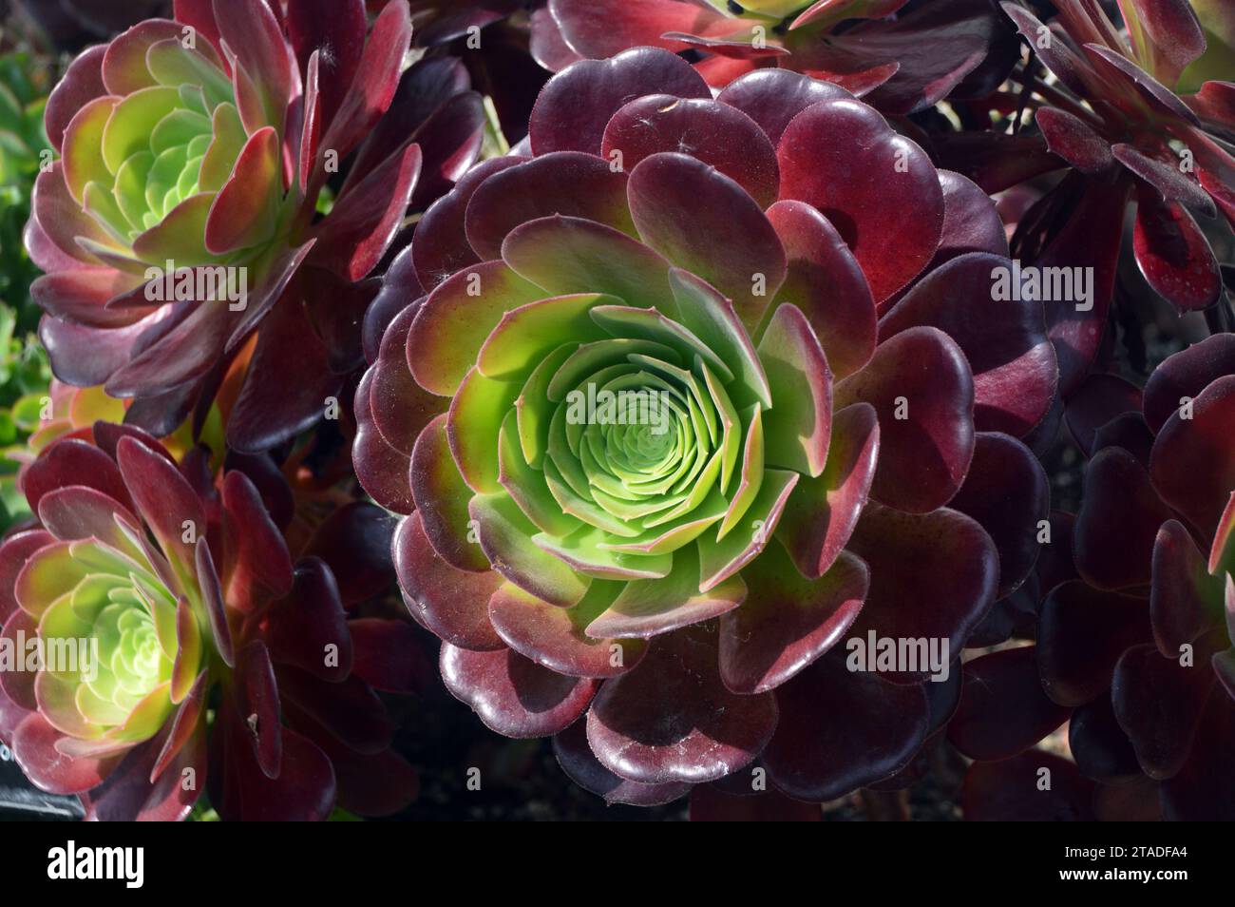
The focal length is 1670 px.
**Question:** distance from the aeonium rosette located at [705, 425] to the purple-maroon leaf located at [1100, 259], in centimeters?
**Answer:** 14.4 cm.

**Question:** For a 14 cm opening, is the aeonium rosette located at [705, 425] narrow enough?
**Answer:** No.

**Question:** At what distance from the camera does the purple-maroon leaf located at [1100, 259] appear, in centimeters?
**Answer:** 49.4 cm.

